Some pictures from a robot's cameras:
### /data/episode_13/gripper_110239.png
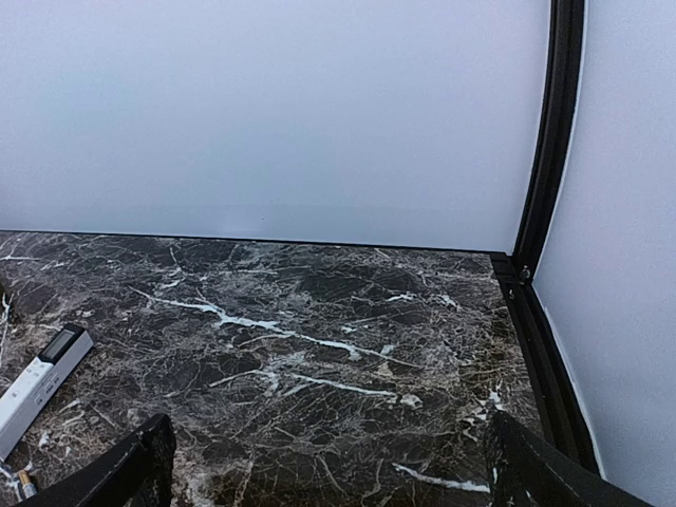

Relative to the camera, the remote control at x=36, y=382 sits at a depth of 23 cm.
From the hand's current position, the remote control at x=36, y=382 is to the left.
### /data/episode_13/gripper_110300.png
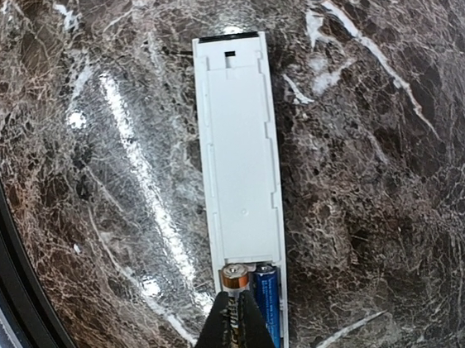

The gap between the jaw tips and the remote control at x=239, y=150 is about 6 cm.
